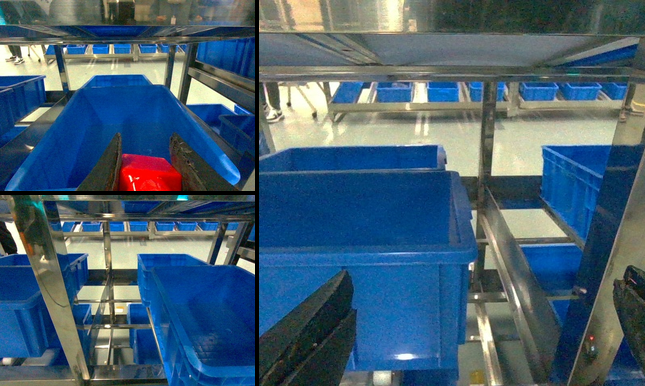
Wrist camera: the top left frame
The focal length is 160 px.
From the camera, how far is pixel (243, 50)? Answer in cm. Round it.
63 cm or so.
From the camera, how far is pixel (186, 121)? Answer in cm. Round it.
39 cm or so.
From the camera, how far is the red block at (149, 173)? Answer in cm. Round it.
8 cm or so.
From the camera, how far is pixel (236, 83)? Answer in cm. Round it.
62 cm or so.
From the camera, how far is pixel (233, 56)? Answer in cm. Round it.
69 cm or so.
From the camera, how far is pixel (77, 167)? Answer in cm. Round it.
46 cm or so.
